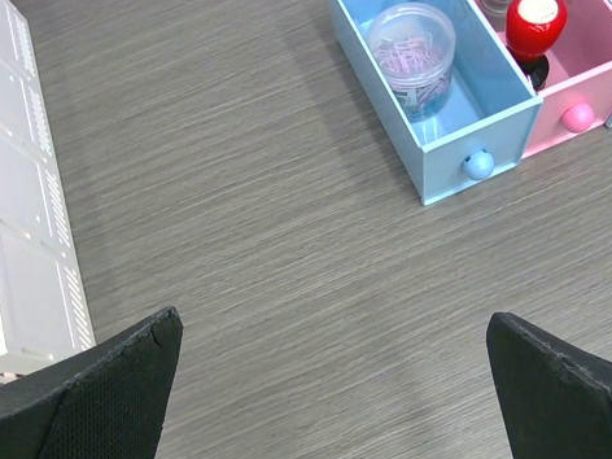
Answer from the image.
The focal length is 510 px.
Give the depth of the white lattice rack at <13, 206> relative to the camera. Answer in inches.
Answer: 12.7 inches from the camera.
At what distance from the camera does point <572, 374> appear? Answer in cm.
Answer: Close to 9.3 centimeters.
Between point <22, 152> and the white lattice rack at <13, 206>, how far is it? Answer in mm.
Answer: approx 57 millimeters
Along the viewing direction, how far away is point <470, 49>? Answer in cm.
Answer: Roughly 33.9 centimeters from the viewpoint.
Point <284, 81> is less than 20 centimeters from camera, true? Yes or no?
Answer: No
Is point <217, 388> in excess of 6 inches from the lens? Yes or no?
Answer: Yes
